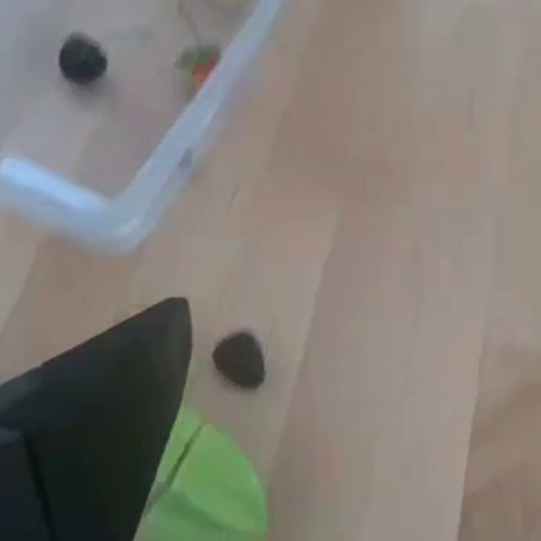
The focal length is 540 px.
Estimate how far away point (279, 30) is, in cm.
34.3
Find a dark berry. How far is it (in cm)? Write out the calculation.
Location: (80, 59)
Endpoints: (65, 43), (99, 77)
Size in the image = √((99 − 65)² + (77 − 43)²) = 48 px
True size ≈ 2.5 cm
Depth = focal length × true size / size in the image = 540 × 2.5 / 48 = 28.1 cm
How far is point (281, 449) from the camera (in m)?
0.255
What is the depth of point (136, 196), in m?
0.200
